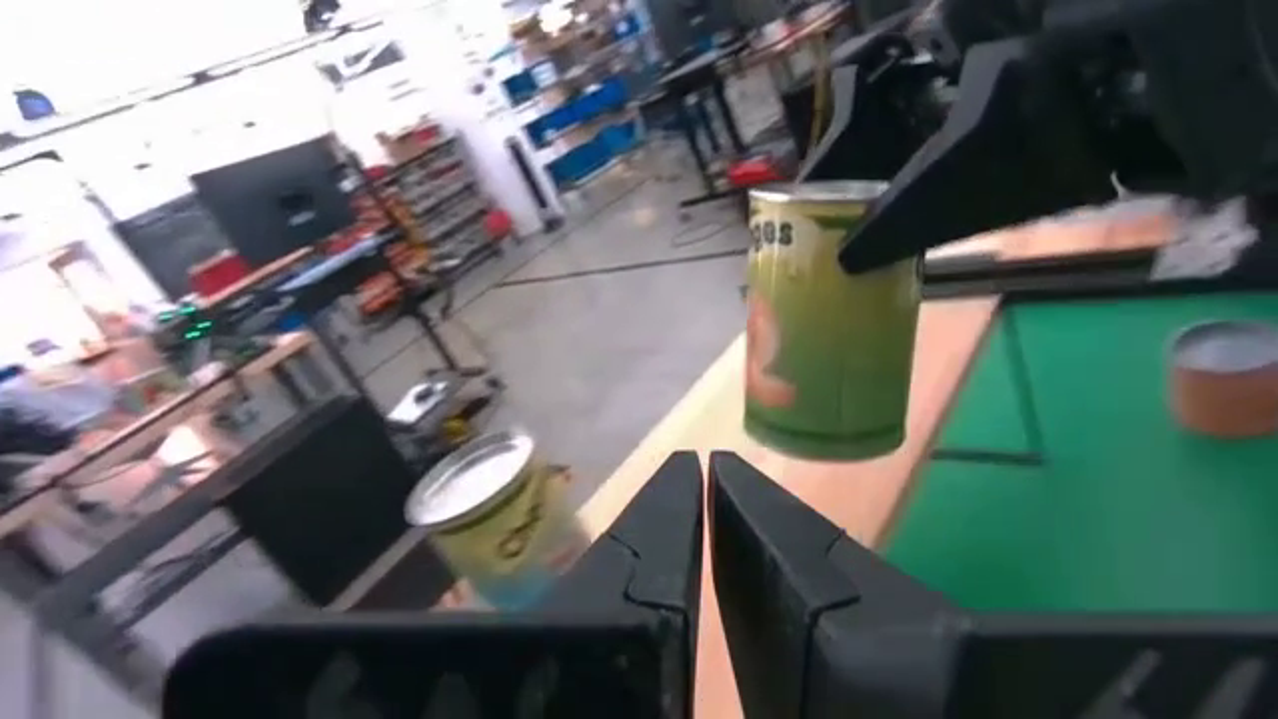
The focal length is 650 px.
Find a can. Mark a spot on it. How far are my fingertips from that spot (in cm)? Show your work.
Where the fingertips would meet: at (704, 478), depth: about 11.0 cm
Can: at (831, 320), depth: about 23.0 cm
Ahead = object depth - fingertip depth = 23.0 - 11.0 = 12.0 cm
Right of the fingertips: about 5.6 cm
Down from the fingertips: about -3.5 cm
Total distance = sqrt(ahead^2 + right^2 + down^2) = sqrt(12.0^2 + 5.6^2 + (-3.5)^2) = 13.7 cm
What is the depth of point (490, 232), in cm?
610.5
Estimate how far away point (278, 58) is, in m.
4.636
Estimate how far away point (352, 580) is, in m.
2.438
